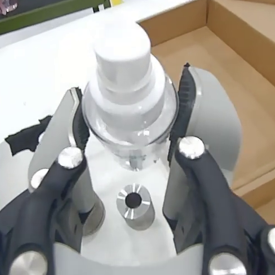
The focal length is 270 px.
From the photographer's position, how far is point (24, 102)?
1.558ft

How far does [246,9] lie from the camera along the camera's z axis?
43.5cm

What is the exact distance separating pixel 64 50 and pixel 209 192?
1.719 ft

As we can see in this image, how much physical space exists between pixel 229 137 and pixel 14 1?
1.196 m

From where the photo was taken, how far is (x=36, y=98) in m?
0.474

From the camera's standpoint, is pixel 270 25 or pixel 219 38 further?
pixel 219 38

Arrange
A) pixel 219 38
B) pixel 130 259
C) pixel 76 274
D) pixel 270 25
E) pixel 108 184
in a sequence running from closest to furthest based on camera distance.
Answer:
pixel 76 274 → pixel 130 259 → pixel 108 184 → pixel 270 25 → pixel 219 38

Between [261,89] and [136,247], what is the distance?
0.285 m

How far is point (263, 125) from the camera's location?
1.210 feet

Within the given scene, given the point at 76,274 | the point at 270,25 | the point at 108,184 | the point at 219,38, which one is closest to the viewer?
the point at 76,274

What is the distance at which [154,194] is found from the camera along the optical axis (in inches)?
13.94

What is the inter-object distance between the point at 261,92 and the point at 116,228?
0.933 feet

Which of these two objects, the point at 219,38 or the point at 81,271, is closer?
the point at 81,271

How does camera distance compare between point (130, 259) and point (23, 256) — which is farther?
point (130, 259)

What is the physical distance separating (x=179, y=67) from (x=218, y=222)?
1.338 feet

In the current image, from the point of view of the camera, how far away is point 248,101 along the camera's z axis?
1.290 ft

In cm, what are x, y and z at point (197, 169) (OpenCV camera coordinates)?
(1.8, 1.0, 8.5)

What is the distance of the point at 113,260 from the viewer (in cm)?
32.3

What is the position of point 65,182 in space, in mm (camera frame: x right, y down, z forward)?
(-22, 13, 84)

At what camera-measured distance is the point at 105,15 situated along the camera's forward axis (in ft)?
1.886

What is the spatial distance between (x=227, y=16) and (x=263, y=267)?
17.54 inches

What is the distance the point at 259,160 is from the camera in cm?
34.6

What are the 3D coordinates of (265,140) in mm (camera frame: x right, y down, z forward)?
(171, 5, 358)
